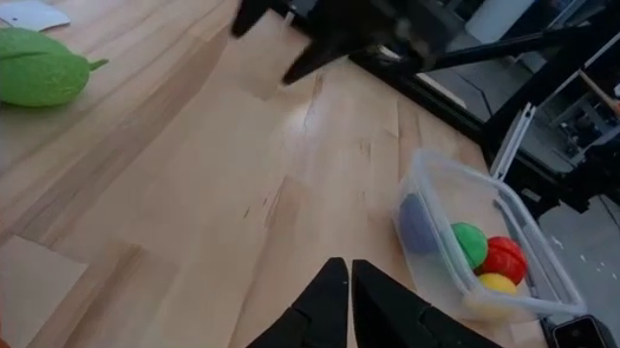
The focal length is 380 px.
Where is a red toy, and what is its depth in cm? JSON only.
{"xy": [506, 263], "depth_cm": 37.6}
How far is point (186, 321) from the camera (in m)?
0.227
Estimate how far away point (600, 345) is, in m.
0.368
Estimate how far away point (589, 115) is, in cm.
461.4
